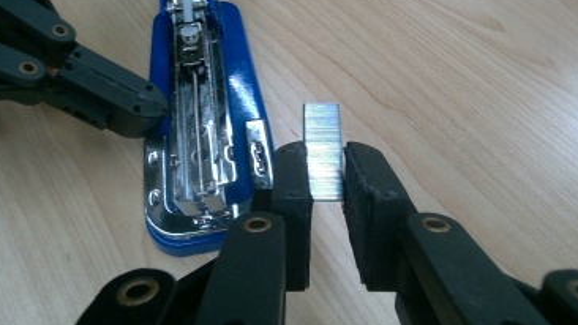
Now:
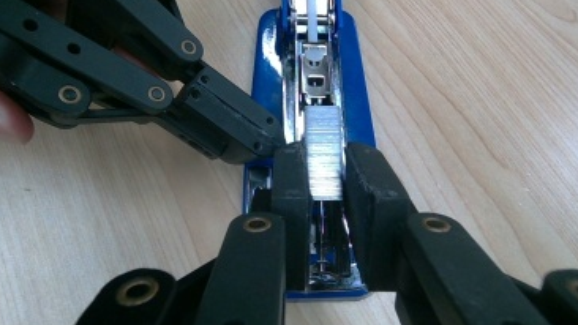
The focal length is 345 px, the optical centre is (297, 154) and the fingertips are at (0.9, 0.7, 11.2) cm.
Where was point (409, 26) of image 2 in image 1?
[292, 7]
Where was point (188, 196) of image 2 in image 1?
[99, 178]
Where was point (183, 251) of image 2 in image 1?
[96, 226]
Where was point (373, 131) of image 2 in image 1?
[262, 96]
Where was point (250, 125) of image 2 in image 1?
[128, 91]
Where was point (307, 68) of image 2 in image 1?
[184, 44]
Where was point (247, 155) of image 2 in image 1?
[132, 120]
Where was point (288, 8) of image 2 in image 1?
[165, 0]
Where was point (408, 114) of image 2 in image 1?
[298, 79]
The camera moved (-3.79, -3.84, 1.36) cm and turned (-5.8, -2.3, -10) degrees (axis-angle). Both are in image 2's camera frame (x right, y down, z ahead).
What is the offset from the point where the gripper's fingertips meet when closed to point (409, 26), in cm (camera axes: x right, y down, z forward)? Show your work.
In image 1: (292, 7)
Lens distortion: small
Without the rotation = (292, 7) rotated by (5.8, 2.3, 10) degrees = (336, -34)
Disparity in x = 336 - 409 = -73 px
Pixels from centre = 336 - 297 = 39 px
Depth = (focal length × move right - pixels from centre × move ahead) / disparity = (345 × (-3.79) - 39 × 1.36) / (-73) = (-1307.55 - 53.04) / (-73) = -1360.59 / (-73) = 18.6 cm
Right of the camera = (x - centre x) × depth / focal length = (409 - 297) × 18.6 / 345 = 6.0 cm
Down from the camera = (y - centre y) × depth / focal length = (26 - 154) × 18.6 / 345 = -6.9 cm
Offset = (right, down, depth) - fingertips = (6.0, -6.9, 18.6) - (0.9, 0.7, 11.2) = (5.1, -7.6, 7.4) cm
Would closing now pinch that exact spot? no
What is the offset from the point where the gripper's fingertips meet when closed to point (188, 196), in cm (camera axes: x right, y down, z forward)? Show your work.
In image 1: (99, 178)
Lens distortion: small
Without the rotation = (99, 178) rotated by (5.8, 2.3, 10) degrees = (118, 110)
Disparity in y = 110 - 196 = -86 px
Pixels from centre = 110 - 154 = -44 px
Depth = (focal length × move down - pixels from centre × move ahead) / disparity = (345 × (-3.84) - (-44) × 1.36) / (-86) = (-1324.8 - (-59.84)) / (-86) = -1264.96 / (-86) = 14.7 cm
Right of the camera = (x - centre x) × depth / focal length = (188 - 297) × 14.7 / 345 = -4.6 cm
Down from the camera = (y - centre y) × depth / focal length = (196 - 154) × 14.7 / 345 = 1.8 cm
Offset = (right, down, depth) - fingertips = (-4.6, 1.8, 14.7) - (0.9, 0.7, 11.2) = (-5.5, 1.1, 3.5) cm
Would closing now pinch that exact spot? no
